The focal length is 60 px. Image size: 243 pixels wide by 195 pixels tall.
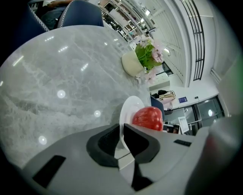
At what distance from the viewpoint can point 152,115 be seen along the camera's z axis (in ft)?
0.395

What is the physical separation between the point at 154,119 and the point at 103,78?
0.165 metres

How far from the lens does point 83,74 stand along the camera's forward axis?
0.111 metres

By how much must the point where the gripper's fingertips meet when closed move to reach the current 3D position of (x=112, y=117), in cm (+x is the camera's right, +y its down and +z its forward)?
(-3.0, 0.0, 3.3)

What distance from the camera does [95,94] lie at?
12.4 cm

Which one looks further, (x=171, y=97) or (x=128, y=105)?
(x=171, y=97)

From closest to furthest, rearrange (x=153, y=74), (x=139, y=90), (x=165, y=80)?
(x=153, y=74) < (x=139, y=90) < (x=165, y=80)

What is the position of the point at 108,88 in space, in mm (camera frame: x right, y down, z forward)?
(-36, -24, 157)

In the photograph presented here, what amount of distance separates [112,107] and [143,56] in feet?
0.751

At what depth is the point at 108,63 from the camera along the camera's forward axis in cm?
18.3

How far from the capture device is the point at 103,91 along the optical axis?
14.2cm

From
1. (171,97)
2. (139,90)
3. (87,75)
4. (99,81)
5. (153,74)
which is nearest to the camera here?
(87,75)

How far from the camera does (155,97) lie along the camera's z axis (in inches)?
118.91

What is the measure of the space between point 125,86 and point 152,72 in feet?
0.464

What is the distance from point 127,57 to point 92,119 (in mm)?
269

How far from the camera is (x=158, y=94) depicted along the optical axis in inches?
113.76

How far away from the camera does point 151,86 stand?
140.55 inches

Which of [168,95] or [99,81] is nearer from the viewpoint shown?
[99,81]

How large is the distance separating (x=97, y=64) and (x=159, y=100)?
136.62 inches

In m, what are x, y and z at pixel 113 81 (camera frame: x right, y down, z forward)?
(-0.026, -0.049, 0.178)

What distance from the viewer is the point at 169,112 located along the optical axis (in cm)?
215.9

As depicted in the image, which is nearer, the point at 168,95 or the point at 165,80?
the point at 168,95

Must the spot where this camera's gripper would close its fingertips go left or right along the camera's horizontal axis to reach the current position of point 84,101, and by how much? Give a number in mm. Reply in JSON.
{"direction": "left", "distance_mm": 80}

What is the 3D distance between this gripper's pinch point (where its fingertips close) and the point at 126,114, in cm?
2.8

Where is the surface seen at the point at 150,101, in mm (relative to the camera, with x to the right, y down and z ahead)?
(258, 40, 479)

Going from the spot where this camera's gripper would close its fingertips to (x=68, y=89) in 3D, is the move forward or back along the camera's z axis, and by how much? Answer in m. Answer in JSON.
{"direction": "back", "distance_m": 0.028}

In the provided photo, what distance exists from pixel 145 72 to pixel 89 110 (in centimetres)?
26.3
